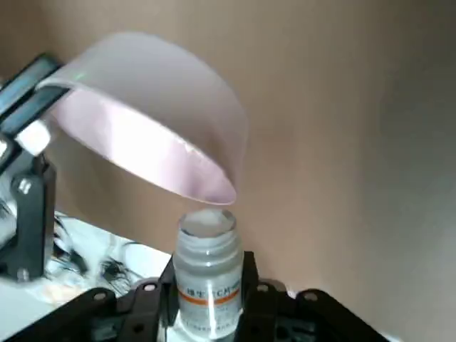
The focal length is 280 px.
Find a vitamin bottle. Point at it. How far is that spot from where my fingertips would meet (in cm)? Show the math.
Where the fingertips would meet: at (214, 264), depth ~ 15.6 cm
Vitamin bottle: at (207, 274), depth ~ 11.8 cm
Forward = object depth - fingertip depth = 11.8 - 15.6 = -3.8 cm
Right of the fingertips ~ -0.1 cm
Down from the fingertips ~ -0.8 cm
Total distance = sqrt(forward**2 + right**2 + down**2) = sqrt((-3.8)**2 + (-0.1)**2 + (-0.8)**2) = 3.9 cm
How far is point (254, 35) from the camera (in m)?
0.30
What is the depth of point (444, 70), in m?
0.24
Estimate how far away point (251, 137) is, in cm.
37.2
